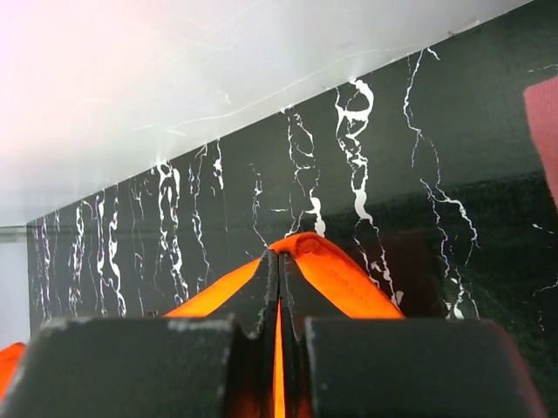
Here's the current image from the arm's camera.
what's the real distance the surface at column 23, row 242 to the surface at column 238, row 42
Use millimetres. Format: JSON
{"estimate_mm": 764}
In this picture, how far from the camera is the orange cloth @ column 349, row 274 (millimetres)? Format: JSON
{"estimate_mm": 192}
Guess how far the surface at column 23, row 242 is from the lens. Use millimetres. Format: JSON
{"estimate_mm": 701}
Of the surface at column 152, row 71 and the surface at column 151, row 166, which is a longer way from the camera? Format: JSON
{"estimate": "surface at column 151, row 166"}
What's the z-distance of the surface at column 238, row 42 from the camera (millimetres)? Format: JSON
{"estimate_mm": 158}
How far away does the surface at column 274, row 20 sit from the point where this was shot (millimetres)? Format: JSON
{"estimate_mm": 145}
